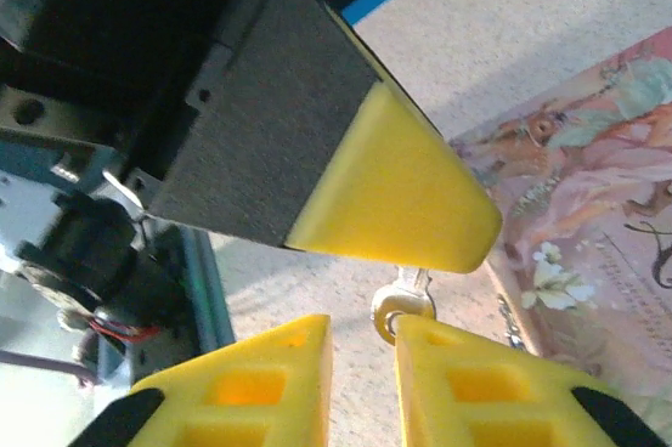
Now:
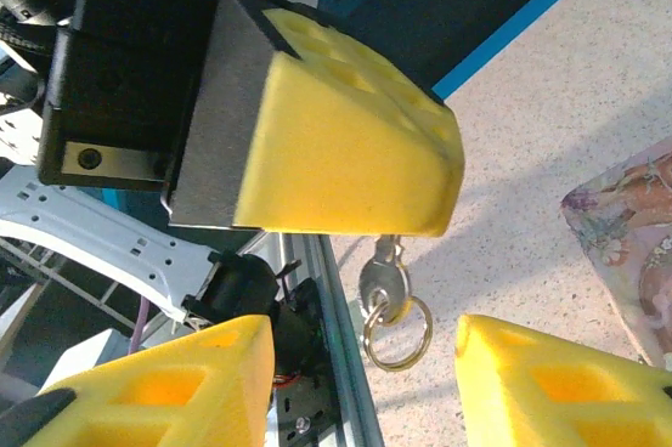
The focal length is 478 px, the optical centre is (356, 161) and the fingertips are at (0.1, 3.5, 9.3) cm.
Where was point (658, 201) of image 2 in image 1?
[525, 154]
